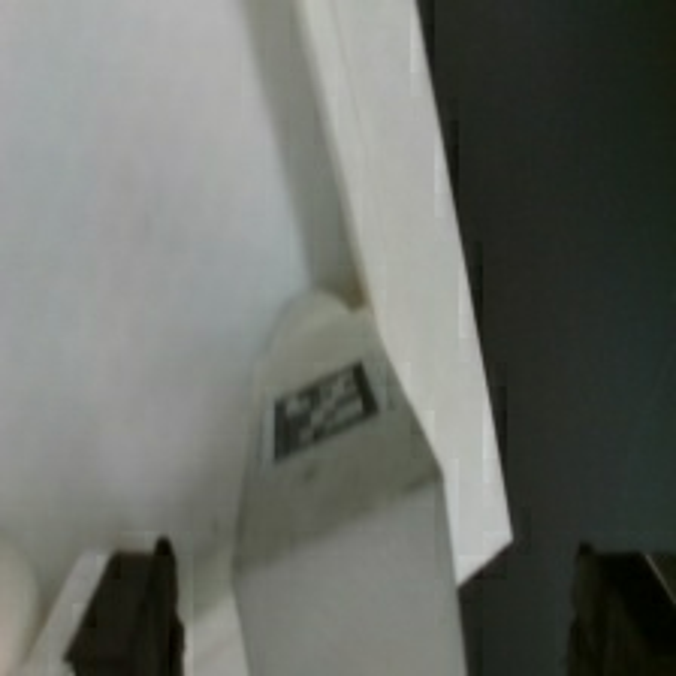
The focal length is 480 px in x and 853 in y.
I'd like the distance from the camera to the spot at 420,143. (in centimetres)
Approx. 12.8cm.
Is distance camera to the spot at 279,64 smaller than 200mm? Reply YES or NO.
YES.
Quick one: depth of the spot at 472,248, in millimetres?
Approx. 164mm.
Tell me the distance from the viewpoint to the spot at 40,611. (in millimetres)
Approx. 152mm.
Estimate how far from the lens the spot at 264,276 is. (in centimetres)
Approx. 15.3cm.
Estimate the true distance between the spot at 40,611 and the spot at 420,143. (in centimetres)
Approx. 14.3cm.
